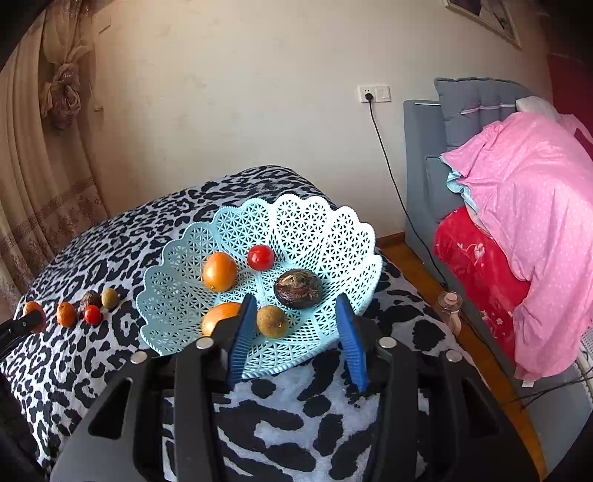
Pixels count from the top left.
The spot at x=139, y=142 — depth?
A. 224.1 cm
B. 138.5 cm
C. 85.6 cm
C
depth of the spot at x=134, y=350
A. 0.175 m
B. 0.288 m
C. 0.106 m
A
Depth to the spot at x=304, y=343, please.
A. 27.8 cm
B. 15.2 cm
B
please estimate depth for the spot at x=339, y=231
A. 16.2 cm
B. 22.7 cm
B
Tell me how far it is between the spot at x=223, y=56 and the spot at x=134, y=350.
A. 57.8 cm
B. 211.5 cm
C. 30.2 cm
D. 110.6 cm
D
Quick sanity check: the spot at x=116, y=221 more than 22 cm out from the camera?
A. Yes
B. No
A
